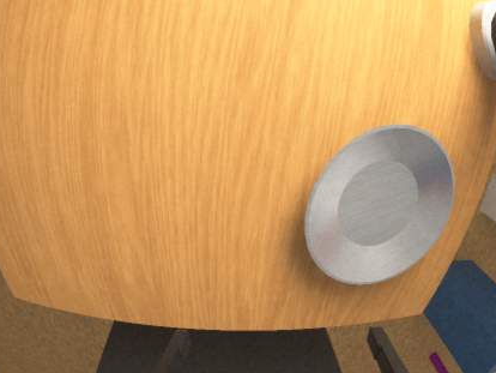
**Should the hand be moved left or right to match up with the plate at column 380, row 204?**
Right.

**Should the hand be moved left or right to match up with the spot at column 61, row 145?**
Left.

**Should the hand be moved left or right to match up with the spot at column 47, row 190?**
Left.

